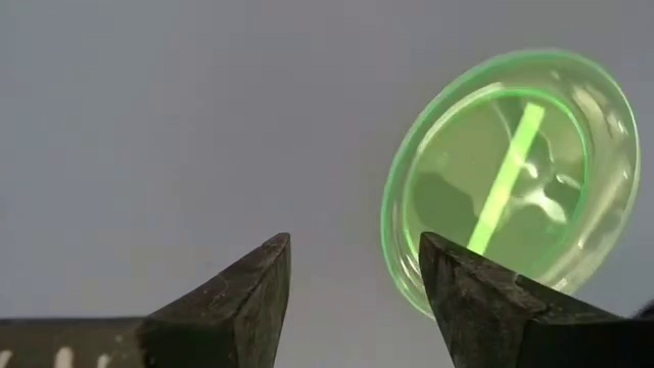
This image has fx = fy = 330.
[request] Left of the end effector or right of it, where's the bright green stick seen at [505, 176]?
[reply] Right
